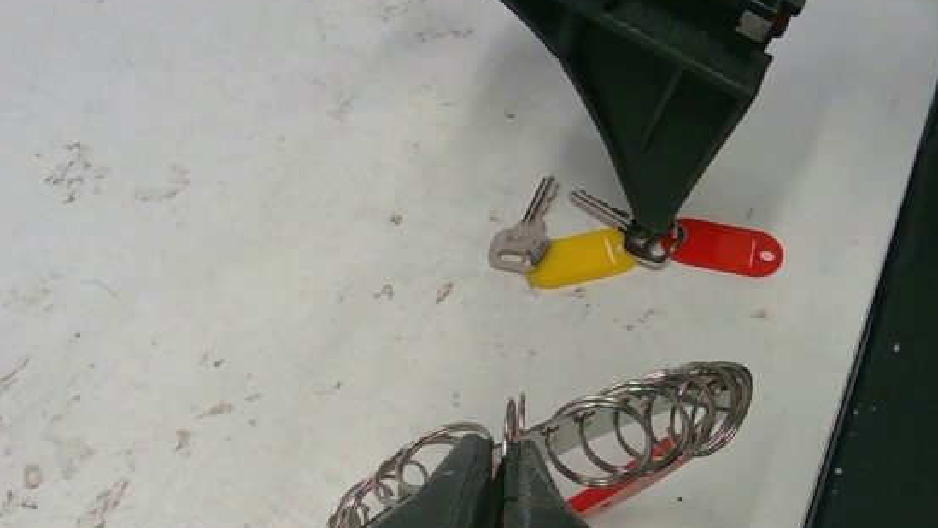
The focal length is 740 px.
(1) Which side edge of the image does the red-tagged key at 730,248 manage to be nearer to than the bare silver key at 518,243, right or left?
Solution: right
(2) Imagine wiping the image blank with a sideways stroke beginning at the left border. Does the red-tagged key at 730,248 vanish ahead of the centre point?
Solution: no
